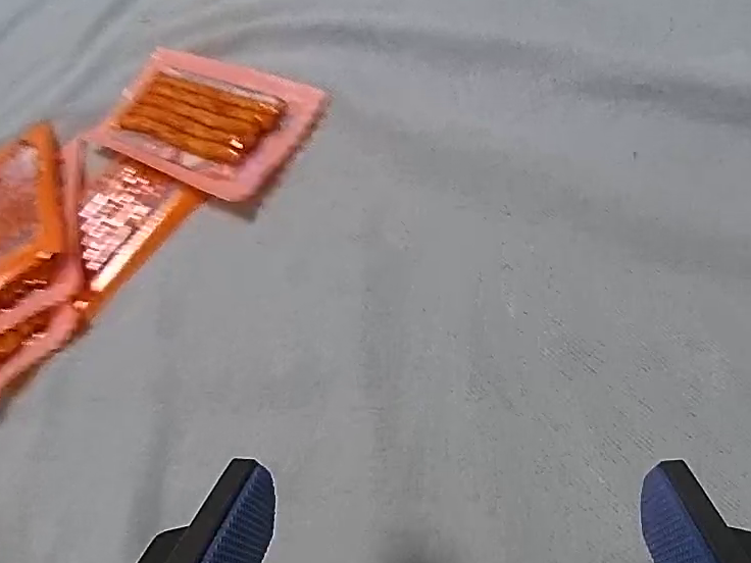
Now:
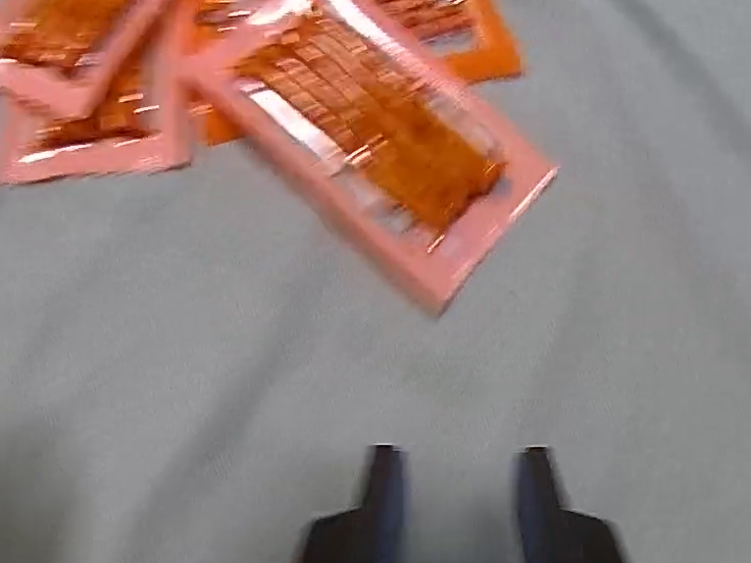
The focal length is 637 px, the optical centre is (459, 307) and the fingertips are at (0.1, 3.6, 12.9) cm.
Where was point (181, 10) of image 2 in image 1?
[48, 225]
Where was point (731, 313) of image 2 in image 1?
[527, 181]
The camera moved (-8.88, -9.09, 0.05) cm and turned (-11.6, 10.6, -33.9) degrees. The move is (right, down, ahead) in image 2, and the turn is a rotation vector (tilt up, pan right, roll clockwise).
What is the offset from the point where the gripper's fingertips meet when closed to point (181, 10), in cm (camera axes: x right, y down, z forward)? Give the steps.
Same point in image 1: (48, 225)
Lens distortion: too large to triangulate
Estimated depth ≈ 20.2 cm
Right of the camera ≈ -10.4 cm
Down from the camera ≈ -11.1 cm
From the fingertips = (right, down, depth) − fingertips = (-10.4, -11.1, 20.2) − (0.1, 3.6, 12.9) = (-10.5, -14.7, 7.3) cm
If I closed now, would that point be between the fingertips? no
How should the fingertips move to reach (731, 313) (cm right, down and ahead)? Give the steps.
Same point in image 1: (527, 181)
Lens distortion: noticeable, but triangulation still works here
Corrected for the turn = (527, 181) rotated by (11.6, -10.6, 33.9) degrees = (515, 79)
Parallax in y = 79 − 313 = -234 px
Pixels from centre = 79 − 307 = -228 px
Depth = (focal length × move down − pixels from centre × move ahead) / parallax = (637 × (-9.09) − (-228) × 0.05) / (-234) = (-5790.33 − (-11.4)) / (-234) = -5778.93 / (-234) = 24.7 cm
Right of the camera ≈ 11.2 cm
Down from the camera ≈ 0.2 cm
From the fingertips = (right, down, depth) − fingertips = (11.2, 0.2, 24.7) − (0.1, 3.6, 12.9) = (11.1, -3.4, 11.8) cm
If I closed now, would that point be between the fingertips? no
